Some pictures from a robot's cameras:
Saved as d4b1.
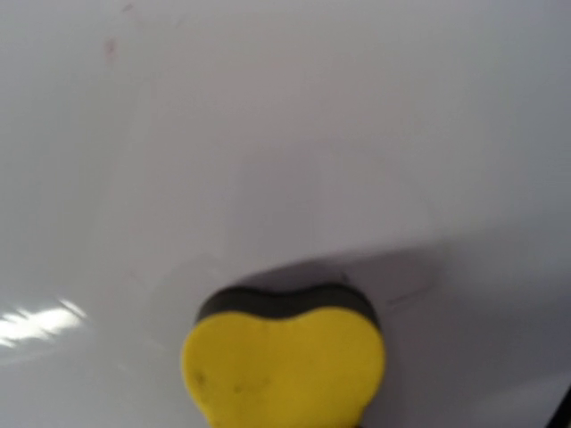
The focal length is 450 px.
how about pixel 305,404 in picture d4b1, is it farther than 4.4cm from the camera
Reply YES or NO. YES
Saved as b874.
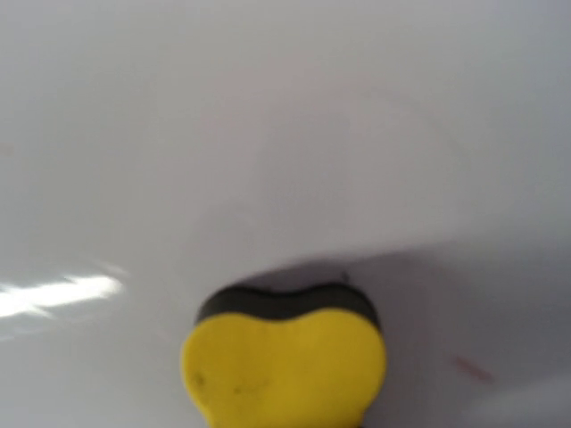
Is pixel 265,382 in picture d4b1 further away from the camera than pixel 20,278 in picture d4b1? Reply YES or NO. NO
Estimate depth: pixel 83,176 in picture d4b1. Approximately 9.8cm.
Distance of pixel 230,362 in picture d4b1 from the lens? Around 7.6cm.
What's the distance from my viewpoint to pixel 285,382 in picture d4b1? Depth: 7.6cm.
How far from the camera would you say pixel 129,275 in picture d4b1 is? It's 10.1cm away.
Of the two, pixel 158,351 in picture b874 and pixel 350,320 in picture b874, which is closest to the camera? Pixel 350,320 in picture b874 is in front.
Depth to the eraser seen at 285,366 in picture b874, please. Looks like 7.5cm.
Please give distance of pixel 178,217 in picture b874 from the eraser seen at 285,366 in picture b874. I'd say 4.6cm.
